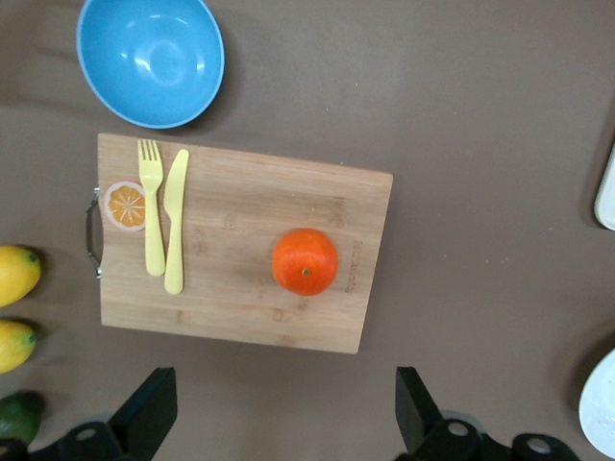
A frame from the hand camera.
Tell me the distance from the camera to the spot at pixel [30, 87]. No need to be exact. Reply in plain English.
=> The spot at pixel [30, 87] sits 40 cm from the camera.
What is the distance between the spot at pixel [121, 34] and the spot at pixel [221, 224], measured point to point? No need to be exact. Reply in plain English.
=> Taking depth into account, the spot at pixel [121, 34] and the spot at pixel [221, 224] are 22 cm apart.
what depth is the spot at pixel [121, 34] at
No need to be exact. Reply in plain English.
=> The spot at pixel [121, 34] is at a depth of 37 cm.
